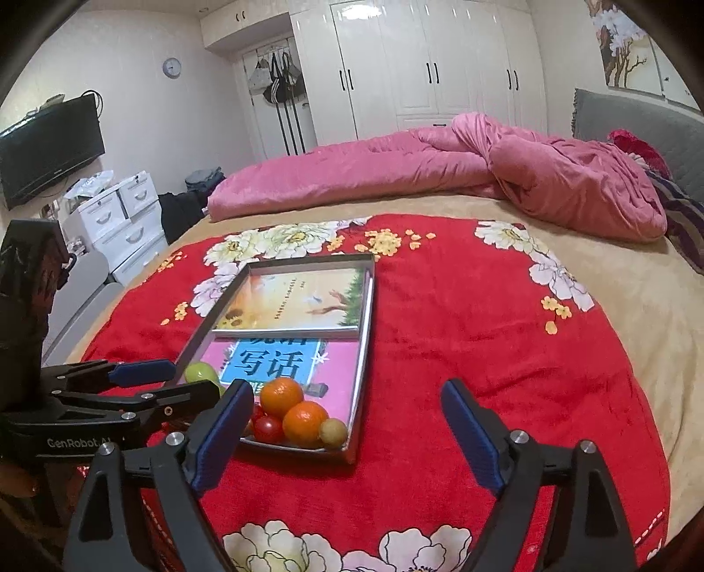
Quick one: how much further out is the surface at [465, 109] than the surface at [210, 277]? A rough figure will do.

The surface at [465, 109] is farther by 1.4 m.

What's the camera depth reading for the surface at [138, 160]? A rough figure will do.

Depth: 1.3 m.

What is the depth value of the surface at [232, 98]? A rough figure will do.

About 2.3 m from the camera.

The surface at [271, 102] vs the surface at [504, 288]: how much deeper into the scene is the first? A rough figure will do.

It's 2.2 m farther away.

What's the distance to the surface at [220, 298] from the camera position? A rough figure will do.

Maybe 0.4 m.

